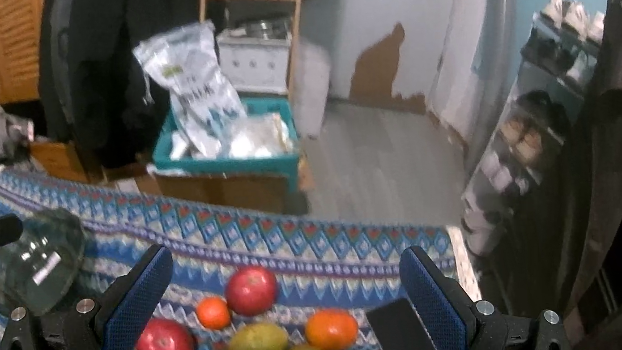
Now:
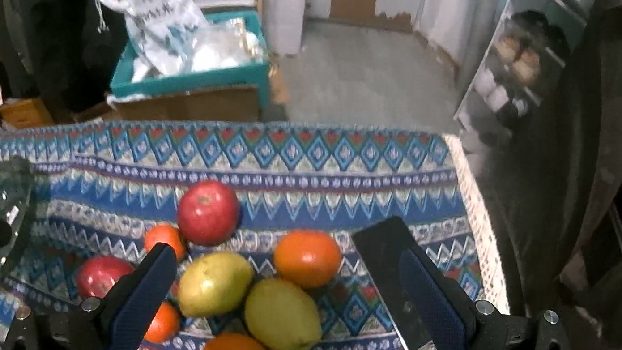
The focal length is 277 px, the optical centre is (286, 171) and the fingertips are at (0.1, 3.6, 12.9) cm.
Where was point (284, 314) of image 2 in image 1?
out of view
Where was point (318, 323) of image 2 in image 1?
out of view
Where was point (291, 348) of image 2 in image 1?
out of view
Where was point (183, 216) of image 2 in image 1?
[233, 292]
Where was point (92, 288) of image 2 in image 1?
[151, 343]
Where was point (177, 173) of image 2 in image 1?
[222, 253]
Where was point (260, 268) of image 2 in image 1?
[291, 336]
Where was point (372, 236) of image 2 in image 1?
[382, 314]
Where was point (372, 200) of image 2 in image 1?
[384, 285]
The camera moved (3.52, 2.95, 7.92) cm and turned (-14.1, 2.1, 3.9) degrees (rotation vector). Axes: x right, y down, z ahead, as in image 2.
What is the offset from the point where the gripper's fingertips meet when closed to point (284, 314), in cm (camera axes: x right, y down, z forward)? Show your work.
Same point in image 1: out of view, so can't triangulate
Depth by eye: about 21.0 cm
Right of the camera: about -0.2 cm
Down from the camera: about 12.0 cm
Offset = (right, down, depth) - fingertips = (-0.2, 12.0, 21.0) - (0.1, 3.6, 12.9) = (-0.3, 8.4, 8.1) cm
Between the fingers? no
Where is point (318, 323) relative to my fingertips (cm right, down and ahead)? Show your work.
Same point in image 1: out of view, so can't triangulate
Depth by eye: about 21.0 cm
Right of the camera: about 2.7 cm
Down from the camera: about 13.0 cm
Offset = (right, down, depth) - fingertips = (2.7, 13.0, 21.0) - (0.1, 3.6, 12.9) = (2.6, 9.4, 8.1) cm
Between the fingers? no
